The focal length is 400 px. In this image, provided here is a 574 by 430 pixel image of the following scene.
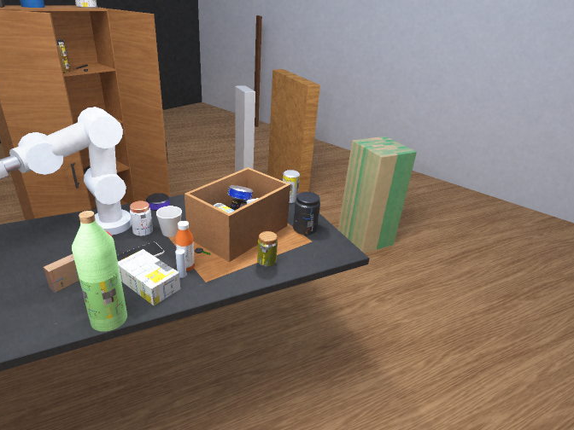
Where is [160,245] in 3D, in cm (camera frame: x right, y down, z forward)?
(-41.7, 10.0, 129.7)

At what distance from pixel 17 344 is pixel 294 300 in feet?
4.636

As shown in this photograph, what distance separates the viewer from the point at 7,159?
1122mm

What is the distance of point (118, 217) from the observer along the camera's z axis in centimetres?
133.9

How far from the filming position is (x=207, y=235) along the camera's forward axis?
4.153 ft

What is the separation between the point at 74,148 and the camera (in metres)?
1.187

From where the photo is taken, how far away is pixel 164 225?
4.301ft

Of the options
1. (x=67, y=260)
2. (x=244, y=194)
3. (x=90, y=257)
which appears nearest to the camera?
(x=90, y=257)

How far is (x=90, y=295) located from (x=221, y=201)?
588mm

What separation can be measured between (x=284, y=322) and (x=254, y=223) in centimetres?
90.1

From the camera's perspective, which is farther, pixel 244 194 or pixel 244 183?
pixel 244 183

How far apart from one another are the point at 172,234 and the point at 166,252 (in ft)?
0.306

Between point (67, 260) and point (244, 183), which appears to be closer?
point (67, 260)

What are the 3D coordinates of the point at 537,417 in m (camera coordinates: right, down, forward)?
(1.035, 0.837, 1.653)

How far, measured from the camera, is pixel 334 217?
2962 millimetres

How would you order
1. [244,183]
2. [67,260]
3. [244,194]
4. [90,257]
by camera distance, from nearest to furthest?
[90,257]
[67,260]
[244,194]
[244,183]

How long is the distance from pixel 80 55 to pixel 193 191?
1.222 meters

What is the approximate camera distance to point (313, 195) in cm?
138.6

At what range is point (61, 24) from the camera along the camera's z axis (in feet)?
6.022

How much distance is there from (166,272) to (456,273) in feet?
6.440

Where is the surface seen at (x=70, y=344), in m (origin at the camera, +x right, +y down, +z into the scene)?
(-0.517, 0.310, 0.937)

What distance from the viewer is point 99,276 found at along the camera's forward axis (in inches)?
35.02

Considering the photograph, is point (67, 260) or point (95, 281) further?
point (67, 260)
